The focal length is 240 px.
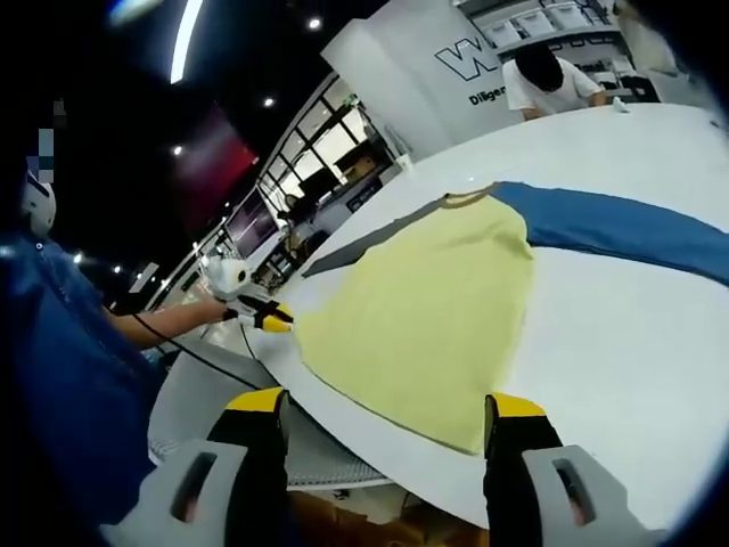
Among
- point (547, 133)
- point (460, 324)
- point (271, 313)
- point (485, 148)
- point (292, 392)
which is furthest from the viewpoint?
point (485, 148)

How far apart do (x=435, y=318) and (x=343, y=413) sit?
0.143 meters

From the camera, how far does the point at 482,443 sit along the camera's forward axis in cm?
13.0

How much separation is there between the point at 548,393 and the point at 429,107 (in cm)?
292.2

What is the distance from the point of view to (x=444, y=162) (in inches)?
30.37

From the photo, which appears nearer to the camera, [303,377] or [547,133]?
[303,377]

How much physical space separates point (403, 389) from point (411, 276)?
0.176 m

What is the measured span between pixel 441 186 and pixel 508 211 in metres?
0.308

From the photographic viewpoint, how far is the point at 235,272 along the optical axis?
380mm

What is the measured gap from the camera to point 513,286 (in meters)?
0.219

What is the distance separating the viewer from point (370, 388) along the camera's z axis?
233mm

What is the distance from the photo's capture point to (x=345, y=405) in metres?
0.233

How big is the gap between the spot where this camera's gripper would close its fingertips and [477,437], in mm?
84

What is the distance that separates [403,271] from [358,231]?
355mm

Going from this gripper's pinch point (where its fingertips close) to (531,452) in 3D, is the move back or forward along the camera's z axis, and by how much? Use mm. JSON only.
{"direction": "back", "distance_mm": 78}

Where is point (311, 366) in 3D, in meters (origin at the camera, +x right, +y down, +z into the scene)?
(-0.093, 0.120, 0.321)

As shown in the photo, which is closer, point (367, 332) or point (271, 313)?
point (367, 332)

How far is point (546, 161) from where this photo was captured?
0.365 m

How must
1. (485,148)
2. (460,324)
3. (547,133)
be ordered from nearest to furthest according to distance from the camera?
(460,324) → (547,133) → (485,148)

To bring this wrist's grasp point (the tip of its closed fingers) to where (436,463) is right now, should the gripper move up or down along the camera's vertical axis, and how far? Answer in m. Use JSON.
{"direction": "down", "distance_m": 0.078}

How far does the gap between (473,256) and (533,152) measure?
0.411 m

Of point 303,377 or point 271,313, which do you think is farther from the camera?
point 271,313

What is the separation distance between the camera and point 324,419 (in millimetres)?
231

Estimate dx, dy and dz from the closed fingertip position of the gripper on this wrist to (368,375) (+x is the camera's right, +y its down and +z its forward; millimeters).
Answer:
(-20, 46, 122)

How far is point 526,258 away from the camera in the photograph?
0.233 metres

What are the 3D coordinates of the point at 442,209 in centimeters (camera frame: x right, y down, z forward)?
(13.2, -14.8, 45.6)

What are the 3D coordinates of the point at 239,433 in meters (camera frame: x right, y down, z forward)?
(-0.049, 0.054, 0.063)
